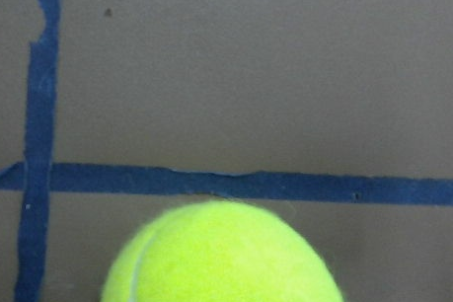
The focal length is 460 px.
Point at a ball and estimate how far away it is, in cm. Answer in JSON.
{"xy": [217, 271], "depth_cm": 13.0}
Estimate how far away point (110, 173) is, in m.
0.16
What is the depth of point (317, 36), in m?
0.17
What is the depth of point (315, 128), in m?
0.17
